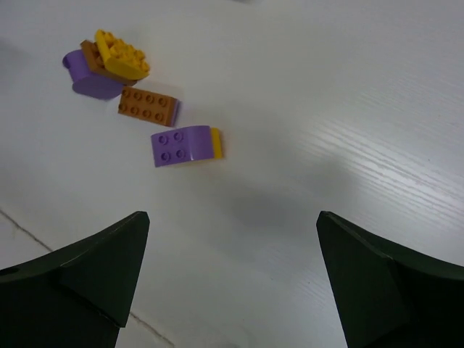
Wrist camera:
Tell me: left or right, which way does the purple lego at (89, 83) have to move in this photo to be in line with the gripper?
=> right
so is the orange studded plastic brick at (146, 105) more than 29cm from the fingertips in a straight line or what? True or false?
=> false
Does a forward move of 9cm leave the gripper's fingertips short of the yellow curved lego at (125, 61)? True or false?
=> true
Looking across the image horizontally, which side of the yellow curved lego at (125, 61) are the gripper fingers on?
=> right
